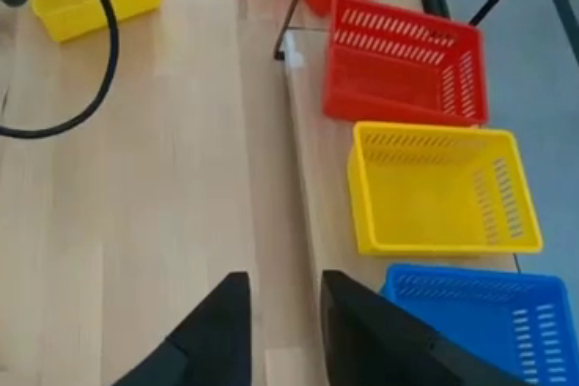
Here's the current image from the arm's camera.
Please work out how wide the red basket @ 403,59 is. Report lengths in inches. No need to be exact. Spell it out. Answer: six inches
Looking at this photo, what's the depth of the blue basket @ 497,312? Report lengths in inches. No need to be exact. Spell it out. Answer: eighteen inches
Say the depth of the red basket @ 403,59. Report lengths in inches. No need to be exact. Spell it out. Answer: twenty-one inches
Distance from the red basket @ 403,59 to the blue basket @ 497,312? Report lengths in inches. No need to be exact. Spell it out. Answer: eleven inches
